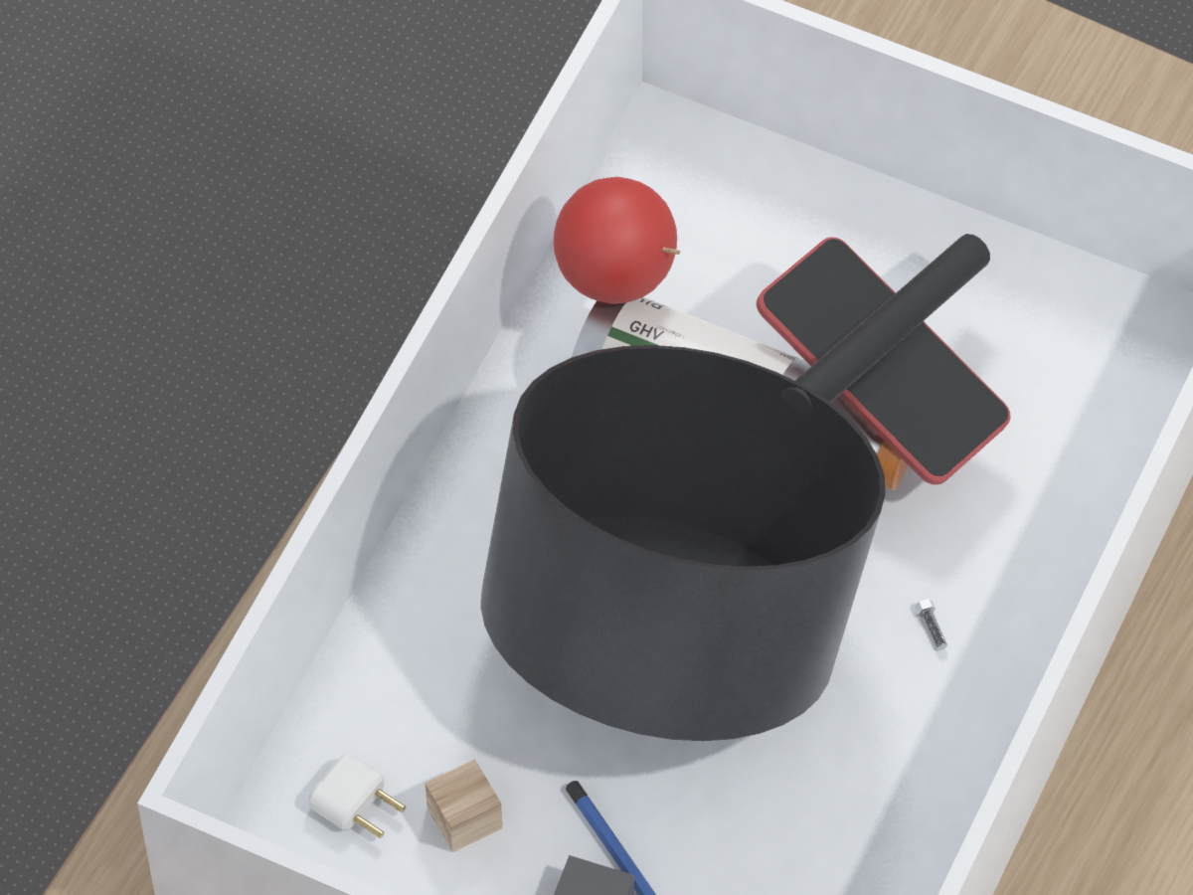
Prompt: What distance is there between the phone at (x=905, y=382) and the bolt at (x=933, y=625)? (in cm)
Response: 13 centimetres

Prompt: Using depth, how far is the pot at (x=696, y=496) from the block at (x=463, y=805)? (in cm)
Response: 23 centimetres

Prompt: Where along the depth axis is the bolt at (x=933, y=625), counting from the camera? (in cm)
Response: 272 centimetres

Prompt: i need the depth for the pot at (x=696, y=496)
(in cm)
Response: 275 centimetres

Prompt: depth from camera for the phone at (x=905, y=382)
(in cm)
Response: 274 centimetres

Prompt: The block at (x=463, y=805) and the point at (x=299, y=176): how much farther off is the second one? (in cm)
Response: 134 centimetres

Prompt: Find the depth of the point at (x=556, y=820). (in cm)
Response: 267 centimetres

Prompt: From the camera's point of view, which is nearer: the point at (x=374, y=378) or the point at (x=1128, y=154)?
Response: the point at (x=1128, y=154)

